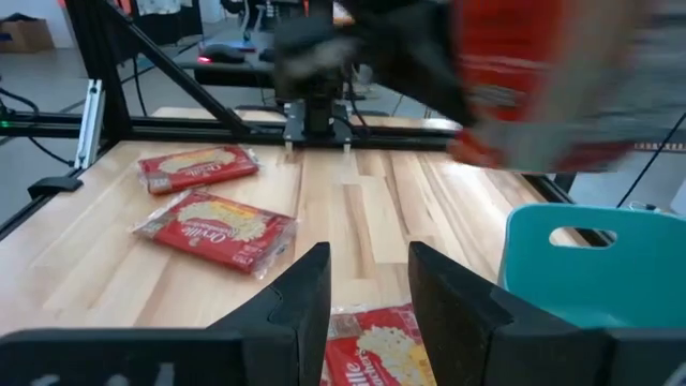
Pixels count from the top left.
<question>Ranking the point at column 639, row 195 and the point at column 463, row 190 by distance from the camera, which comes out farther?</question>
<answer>The point at column 639, row 195</answer>
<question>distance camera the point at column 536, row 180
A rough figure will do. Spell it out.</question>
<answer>Fifty-nine centimetres</answer>
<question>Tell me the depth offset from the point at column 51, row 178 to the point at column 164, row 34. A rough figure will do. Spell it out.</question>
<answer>Three hundred sixty-three centimetres</answer>
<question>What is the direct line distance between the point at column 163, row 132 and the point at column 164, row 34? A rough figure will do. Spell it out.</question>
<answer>Four hundred thirty-one centimetres</answer>
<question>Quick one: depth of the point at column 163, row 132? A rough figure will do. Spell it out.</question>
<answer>Sixty-four centimetres</answer>
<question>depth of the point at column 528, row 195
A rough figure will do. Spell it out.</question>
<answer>Fifty-six centimetres</answer>
